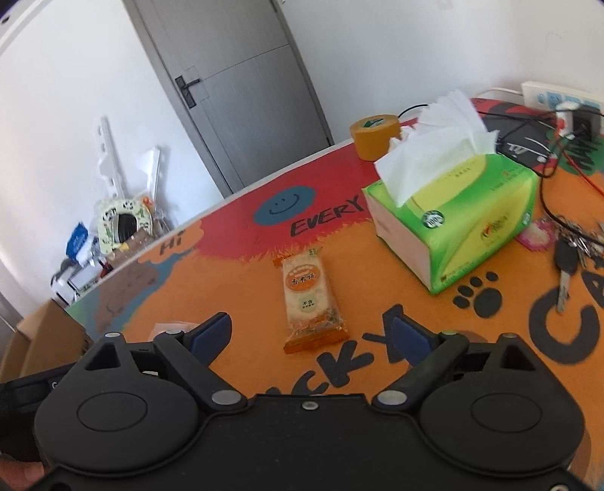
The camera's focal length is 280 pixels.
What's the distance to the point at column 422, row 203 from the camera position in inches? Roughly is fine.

7 inches

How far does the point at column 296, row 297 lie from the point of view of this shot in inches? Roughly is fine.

9 inches

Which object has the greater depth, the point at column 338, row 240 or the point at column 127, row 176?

the point at column 127, row 176

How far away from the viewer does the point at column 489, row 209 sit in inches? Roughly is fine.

7 inches

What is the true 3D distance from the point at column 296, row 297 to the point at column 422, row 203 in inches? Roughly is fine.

5 inches

